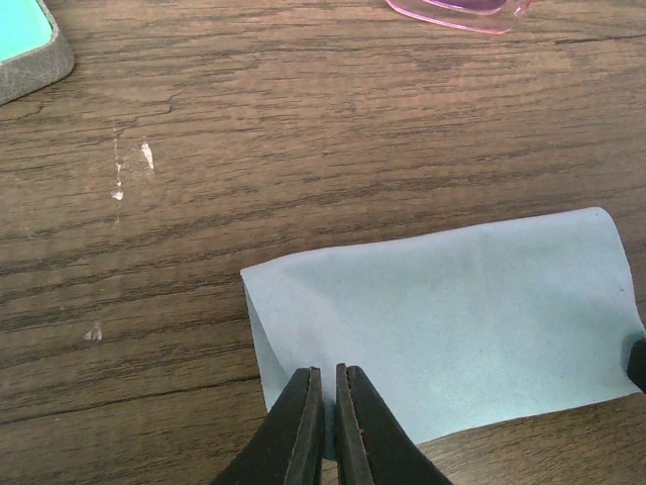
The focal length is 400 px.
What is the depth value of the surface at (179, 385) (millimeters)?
125 mm.
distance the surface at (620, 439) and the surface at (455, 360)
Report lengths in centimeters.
6.9 cm.
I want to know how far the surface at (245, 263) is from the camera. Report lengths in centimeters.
13.8 cm.
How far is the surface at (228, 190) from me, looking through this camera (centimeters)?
14.4 cm.
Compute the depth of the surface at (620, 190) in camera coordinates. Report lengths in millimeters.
169 mm.
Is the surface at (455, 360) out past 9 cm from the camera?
Yes.
